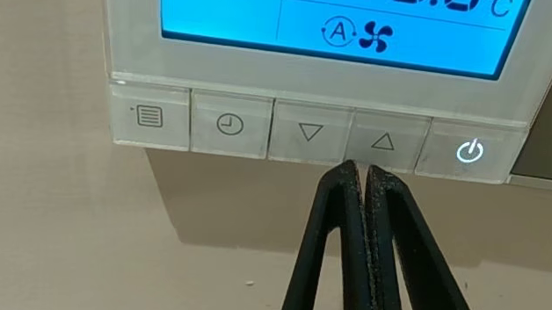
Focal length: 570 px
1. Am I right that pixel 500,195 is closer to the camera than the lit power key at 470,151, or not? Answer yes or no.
No.
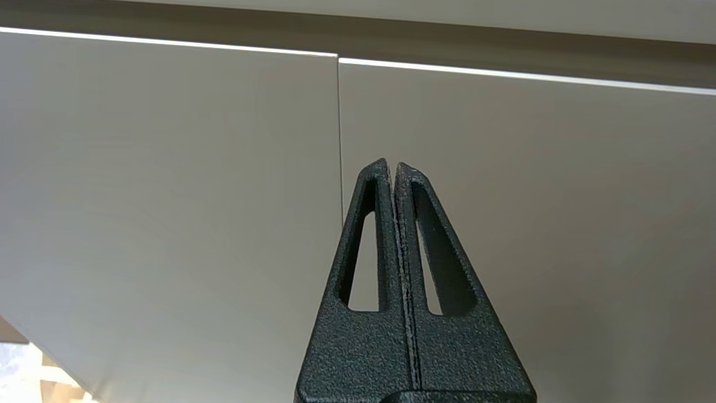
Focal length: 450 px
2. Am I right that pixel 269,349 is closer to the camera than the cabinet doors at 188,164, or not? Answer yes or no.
No.
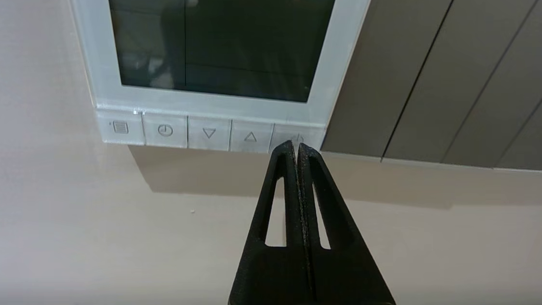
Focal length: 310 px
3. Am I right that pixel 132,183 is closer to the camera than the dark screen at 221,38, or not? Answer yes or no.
No.
